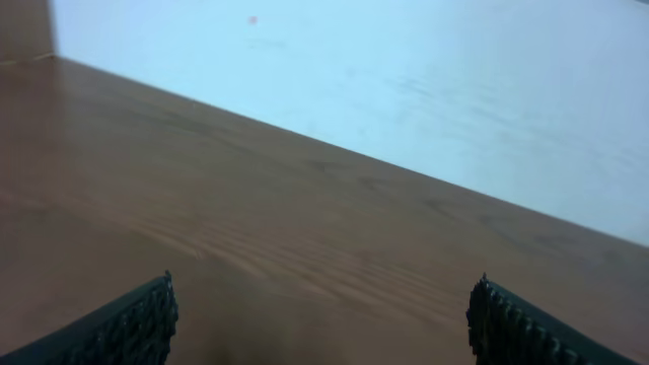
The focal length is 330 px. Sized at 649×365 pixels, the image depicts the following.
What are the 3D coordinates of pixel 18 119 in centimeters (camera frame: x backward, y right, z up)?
(-41.7, -39.4, 8.1)

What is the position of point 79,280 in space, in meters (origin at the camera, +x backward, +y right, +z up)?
(-0.261, -0.198, -0.078)

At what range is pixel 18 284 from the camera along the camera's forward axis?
24.4cm

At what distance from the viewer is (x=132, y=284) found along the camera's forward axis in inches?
10.63

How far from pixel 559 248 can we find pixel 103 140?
2.307 feet

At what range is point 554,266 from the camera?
0.486 meters

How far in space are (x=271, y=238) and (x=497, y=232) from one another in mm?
369

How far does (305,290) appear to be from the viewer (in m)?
0.317

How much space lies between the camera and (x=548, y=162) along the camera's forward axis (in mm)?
588

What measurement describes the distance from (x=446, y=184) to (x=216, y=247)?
450mm

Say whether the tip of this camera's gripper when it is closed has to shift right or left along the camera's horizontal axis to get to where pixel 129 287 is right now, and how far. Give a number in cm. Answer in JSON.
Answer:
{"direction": "left", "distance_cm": 16.1}

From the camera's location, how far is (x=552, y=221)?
2.030 feet

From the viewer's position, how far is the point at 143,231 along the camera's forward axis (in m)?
0.321

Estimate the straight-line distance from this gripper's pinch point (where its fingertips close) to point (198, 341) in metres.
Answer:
0.200

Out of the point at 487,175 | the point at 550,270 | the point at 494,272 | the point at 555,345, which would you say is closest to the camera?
the point at 555,345

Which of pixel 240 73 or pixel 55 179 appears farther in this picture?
pixel 240 73

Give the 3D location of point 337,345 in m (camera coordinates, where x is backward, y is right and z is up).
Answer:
(-0.278, 0.009, -0.137)

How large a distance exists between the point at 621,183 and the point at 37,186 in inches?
34.18

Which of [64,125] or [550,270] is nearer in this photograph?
[64,125]

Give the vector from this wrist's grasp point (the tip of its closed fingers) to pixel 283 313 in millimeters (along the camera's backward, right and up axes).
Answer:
(-193, -37, -81)

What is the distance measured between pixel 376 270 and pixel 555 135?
1.410 feet

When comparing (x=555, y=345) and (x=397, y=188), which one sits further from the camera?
(x=397, y=188)

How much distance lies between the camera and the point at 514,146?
581 mm

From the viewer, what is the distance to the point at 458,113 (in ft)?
1.855

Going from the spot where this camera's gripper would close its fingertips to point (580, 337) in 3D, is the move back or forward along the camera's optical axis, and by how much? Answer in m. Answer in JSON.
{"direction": "back", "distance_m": 0.029}

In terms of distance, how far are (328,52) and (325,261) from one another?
0.356 metres

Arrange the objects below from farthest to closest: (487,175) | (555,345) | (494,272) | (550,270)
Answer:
(487,175) > (550,270) > (494,272) > (555,345)
